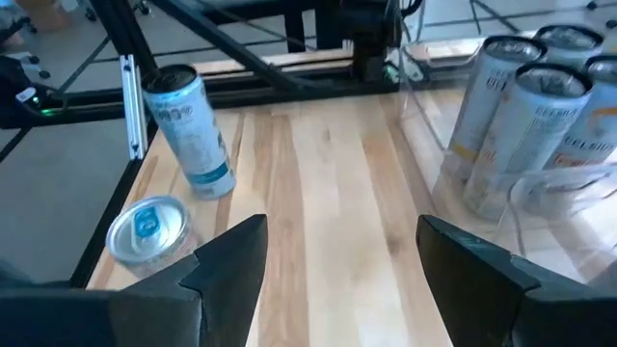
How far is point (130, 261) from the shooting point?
19.0 cm

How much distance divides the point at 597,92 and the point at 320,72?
15.31 inches

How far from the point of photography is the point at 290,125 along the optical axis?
0.492m

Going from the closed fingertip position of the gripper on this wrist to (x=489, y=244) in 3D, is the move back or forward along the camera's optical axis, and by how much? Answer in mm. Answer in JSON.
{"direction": "back", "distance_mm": 28}

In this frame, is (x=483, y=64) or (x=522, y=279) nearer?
(x=522, y=279)

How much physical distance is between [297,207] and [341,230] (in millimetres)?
62

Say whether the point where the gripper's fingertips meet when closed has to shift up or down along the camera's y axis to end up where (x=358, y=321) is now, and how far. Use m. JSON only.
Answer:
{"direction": "down", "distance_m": 0.113}

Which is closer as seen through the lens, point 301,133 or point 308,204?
point 308,204

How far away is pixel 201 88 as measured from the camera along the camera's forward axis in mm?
308

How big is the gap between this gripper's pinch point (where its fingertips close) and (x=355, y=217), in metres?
0.258

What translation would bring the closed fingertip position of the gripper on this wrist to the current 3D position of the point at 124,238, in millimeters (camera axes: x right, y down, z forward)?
(-132, 22, 92)

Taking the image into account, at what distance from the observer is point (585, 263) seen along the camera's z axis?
305 mm

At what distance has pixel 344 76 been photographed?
550 millimetres

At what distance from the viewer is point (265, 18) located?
88.3 centimetres

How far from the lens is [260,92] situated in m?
0.535

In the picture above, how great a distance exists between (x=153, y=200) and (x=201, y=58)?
8.337ft

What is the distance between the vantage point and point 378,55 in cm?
49.6

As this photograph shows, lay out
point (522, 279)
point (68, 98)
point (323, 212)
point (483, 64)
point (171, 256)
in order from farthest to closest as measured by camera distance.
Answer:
1. point (68, 98)
2. point (323, 212)
3. point (483, 64)
4. point (171, 256)
5. point (522, 279)

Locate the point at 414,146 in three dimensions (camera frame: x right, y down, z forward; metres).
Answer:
(0.142, -0.043, 0.440)

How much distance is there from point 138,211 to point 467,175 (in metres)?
0.338

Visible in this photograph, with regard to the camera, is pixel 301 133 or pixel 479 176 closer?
pixel 479 176

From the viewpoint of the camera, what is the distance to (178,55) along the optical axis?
251.3 centimetres

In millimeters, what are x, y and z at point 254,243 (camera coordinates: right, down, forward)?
(-16, 19, 90)

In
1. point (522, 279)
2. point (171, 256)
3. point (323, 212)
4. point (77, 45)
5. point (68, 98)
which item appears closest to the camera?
point (522, 279)

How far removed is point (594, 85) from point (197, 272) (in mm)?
315

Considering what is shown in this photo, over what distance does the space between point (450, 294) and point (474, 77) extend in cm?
28.5

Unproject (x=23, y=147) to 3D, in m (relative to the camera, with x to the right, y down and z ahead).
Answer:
(-1.771, -0.175, 1.904)
